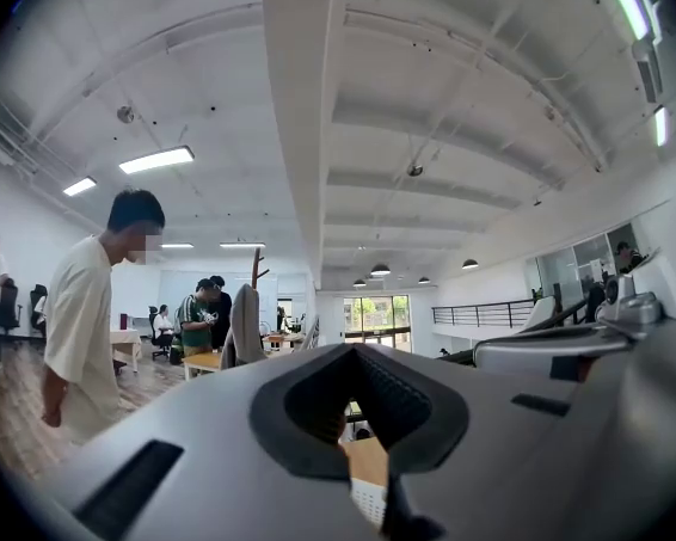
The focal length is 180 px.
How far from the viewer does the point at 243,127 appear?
187.8 cm

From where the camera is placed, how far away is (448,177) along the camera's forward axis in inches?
122.86

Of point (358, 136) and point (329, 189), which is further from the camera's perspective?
point (329, 189)

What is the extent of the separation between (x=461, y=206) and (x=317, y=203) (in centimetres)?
458.9

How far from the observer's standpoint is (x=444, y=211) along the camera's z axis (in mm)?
4358

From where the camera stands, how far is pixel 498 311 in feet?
16.04

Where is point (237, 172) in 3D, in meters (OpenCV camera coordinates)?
(-1.828, -1.708, 2.740)

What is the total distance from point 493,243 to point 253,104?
7.23 meters

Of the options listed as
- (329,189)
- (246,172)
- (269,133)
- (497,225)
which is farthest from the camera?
(497,225)

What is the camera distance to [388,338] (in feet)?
24.11

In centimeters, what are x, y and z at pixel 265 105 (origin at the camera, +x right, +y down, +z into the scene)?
(-92.2, -197.2, 161.6)

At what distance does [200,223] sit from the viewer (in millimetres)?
4113

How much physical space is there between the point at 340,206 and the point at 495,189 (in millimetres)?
3991

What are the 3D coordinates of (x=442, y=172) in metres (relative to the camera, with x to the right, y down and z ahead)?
(2.121, -1.993, 3.009)

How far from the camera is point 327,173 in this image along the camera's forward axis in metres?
3.14

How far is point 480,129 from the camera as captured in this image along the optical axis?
176.7cm

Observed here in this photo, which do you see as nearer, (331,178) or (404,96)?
(404,96)

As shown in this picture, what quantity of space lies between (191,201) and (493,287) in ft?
30.14

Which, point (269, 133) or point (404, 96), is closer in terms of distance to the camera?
point (404, 96)

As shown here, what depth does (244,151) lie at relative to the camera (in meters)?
2.30

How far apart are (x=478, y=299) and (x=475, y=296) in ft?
0.44

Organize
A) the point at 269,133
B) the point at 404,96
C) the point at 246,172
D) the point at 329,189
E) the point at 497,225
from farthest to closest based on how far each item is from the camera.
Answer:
the point at 497,225, the point at 329,189, the point at 246,172, the point at 269,133, the point at 404,96

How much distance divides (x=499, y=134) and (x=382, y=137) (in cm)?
197.1
